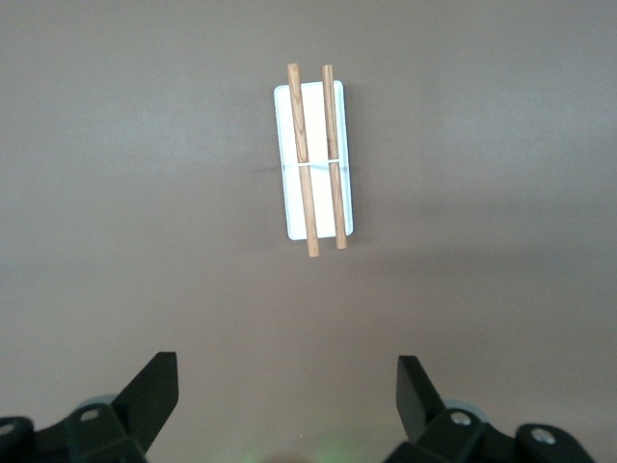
Q1. Need depth of the point at (366,74) from the camera. No need to be exact.
A1. That's 573 mm.

Q2. In this picture, how far from the camera is the point at (126,439)? No need to be exact.
A2. I'd say 90 mm.

Q3. Estimate the distance that separates the point at (128,205) and the point at (14,297). No need to be exact.
A3. 263 mm

Q4. From where this photo was taken, how far away is the point at (271,421)? No need to be exact.
A4. Somewhere near 682 mm.

Q5. How long would a straight line from the point at (271,421) to the point at (126,439) be? No need to be exact.
A5. Looks like 661 mm.

Q6. What is the depth value of the point at (128,205)? No need to be exact.
A6. Depth: 609 mm.

Q7. Estimate the camera's range to the point at (14,297). No need to be exact.
A7. About 636 mm from the camera.

Q8. i need the depth for the point at (194,159)
No need to be exact.
A8. 596 mm from the camera.

